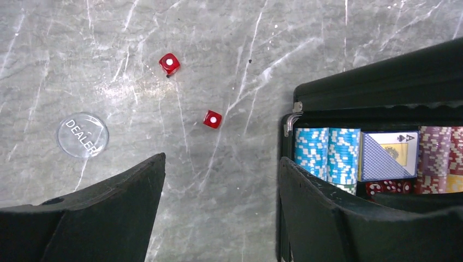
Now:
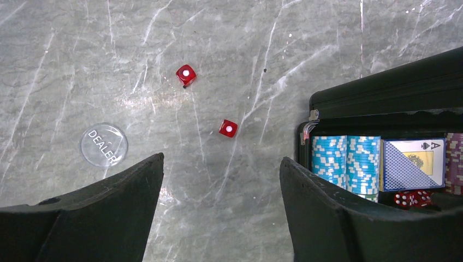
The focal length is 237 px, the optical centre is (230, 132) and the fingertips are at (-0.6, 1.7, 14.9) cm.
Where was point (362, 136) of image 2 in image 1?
[343, 129]
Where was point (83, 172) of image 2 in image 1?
[60, 163]
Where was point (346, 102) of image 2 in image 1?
[329, 95]
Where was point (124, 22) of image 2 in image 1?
[103, 6]
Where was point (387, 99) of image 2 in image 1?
[368, 93]
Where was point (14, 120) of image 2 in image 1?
out of view
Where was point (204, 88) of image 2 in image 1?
[188, 78]
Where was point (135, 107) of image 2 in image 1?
[116, 96]
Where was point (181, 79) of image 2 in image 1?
[164, 68]
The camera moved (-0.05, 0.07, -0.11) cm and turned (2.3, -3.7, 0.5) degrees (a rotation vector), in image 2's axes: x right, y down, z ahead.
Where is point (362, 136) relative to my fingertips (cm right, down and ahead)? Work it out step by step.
Same point in image 1: (343, 129)
Lens distortion: small
With the camera's turn undone = (343, 129) rotated by (-2.3, 3.7, -0.5) degrees = (362, 137)
Shift in y = 137 − 136 = 1 px, too small to triangulate
Estimated depth ≈ 26.8 cm
Right of the camera ≈ 15.1 cm
Down from the camera ≈ 0.5 cm
From the fingertips = (right, down, depth) − fingertips = (15.1, 0.5, 26.8) − (-0.6, 1.7, 14.9) = (15.7, -1.2, 11.9) cm
Is that point where the fingertips would close? no
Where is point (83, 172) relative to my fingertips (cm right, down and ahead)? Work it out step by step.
Same point in image 1: (60, 163)
Lens distortion: small
With the camera's turn undone = (60, 163) rotated by (-2.3, 3.7, -0.5) degrees = (82, 173)
Shift in x = 82 − 83 = -1 px, too small to triangulate
Estimated depth ≈ 26.5 cm
Right of the camera ≈ -16.7 cm
Down from the camera ≈ 4.5 cm
From the fingertips = (right, down, depth) − fingertips = (-16.7, 4.5, 26.5) − (-0.6, 1.7, 14.9) = (-16.1, 2.8, 11.6) cm
Is that point where the fingertips would close? no
